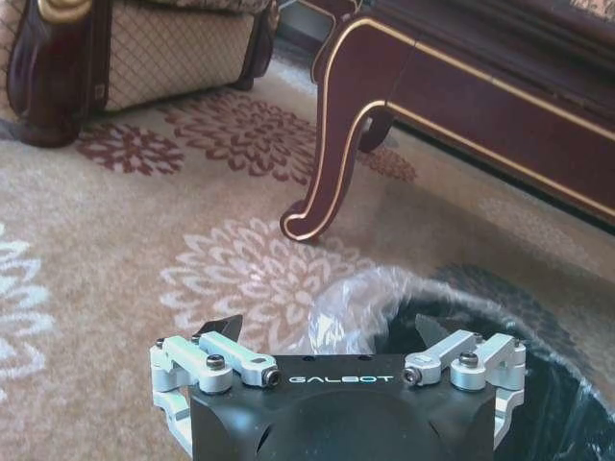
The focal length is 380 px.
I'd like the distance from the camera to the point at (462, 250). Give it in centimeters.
roughly 102.3 cm
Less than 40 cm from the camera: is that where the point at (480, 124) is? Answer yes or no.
no
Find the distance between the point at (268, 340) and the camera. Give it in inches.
roughly 21.4 in
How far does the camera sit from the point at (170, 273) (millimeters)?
roughly 574 mm
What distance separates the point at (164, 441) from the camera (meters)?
roughly 0.390 m
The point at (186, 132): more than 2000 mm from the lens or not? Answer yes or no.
no
